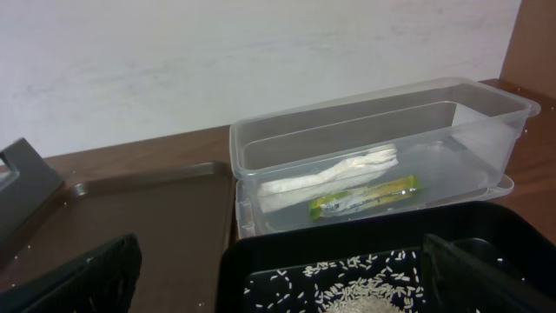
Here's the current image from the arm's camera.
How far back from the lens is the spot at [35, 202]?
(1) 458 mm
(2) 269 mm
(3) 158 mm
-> 1
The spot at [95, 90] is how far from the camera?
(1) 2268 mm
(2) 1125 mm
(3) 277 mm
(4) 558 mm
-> 4
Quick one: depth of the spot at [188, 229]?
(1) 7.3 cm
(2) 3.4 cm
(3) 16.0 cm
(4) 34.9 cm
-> 4
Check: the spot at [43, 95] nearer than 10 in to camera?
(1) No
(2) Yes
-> 1
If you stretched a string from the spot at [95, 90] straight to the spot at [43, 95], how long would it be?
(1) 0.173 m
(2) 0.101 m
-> 2
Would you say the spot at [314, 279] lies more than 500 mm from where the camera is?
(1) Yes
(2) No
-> 2
